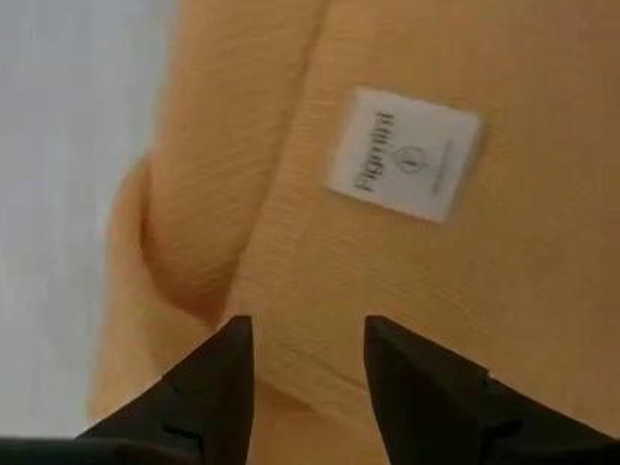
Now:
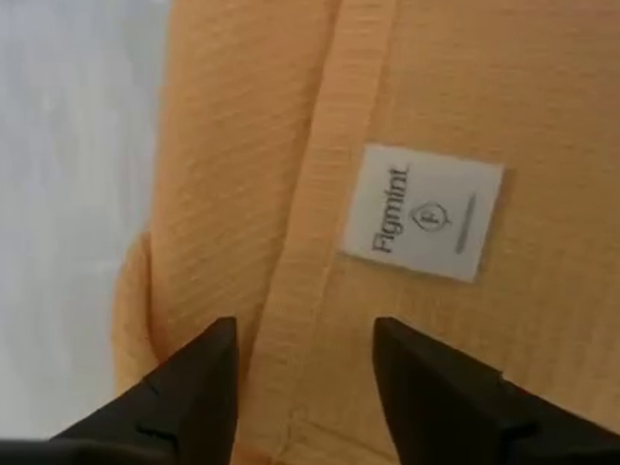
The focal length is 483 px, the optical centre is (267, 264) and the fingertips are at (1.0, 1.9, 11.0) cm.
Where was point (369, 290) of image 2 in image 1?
[348, 224]
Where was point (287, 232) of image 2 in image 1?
[278, 167]
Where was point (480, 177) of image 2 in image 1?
[458, 125]
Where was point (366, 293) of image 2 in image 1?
[345, 227]
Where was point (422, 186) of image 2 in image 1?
[405, 130]
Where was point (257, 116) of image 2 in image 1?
[260, 54]
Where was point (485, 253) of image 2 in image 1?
[456, 197]
